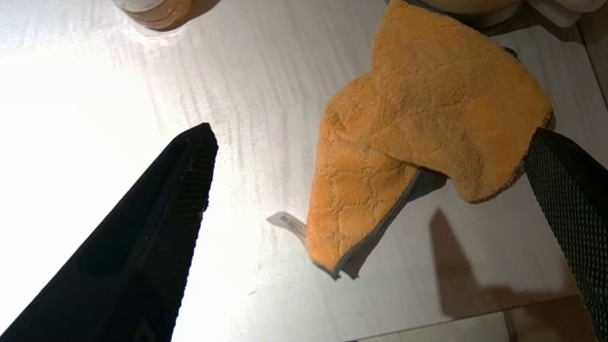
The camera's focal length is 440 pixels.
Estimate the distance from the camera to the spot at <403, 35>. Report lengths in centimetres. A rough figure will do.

31 centimeters.

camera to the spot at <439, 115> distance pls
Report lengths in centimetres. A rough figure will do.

31 centimeters.

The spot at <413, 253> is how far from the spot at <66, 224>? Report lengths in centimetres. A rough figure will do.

31 centimeters.

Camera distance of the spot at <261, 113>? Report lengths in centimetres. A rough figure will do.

39 centimeters.

